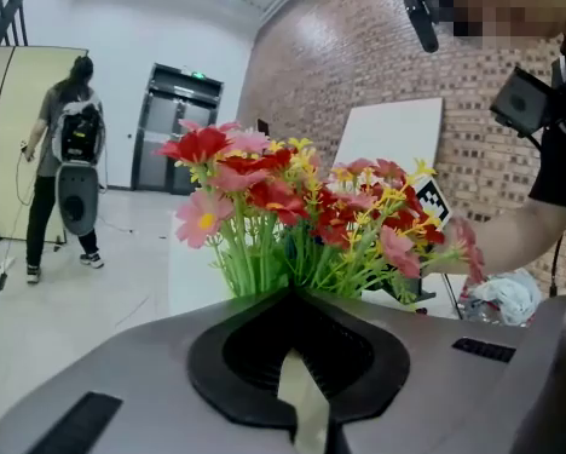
(1) Guess how far the spot at (x=203, y=58) is from the lens. Use metres.
Solution: 3.38
(2) What's the camera's distance to the spot at (x=393, y=98)? Use metres.
Solution: 1.23
(3) Is the spot at (x=148, y=74) farther from the camera than the spot at (x=396, y=75), or is it the other way around?
Solution: spot at (x=148, y=74)
(4) Check whether the distance from the camera to the spot at (x=362, y=149) is below 0.92 m. Write 1 for yes and 0 for no.
Solution: 0
(5) Report the depth value at the spot at (x=248, y=75). Use metres.
Solution: 3.94
(6) How far off is the spot at (x=345, y=49) from whoever took this picture? Use metres.
Solution: 1.54
(7) Checking: how far is the spot at (x=148, y=74) from the spot at (x=203, y=58)? Use metres.
Solution: 1.49
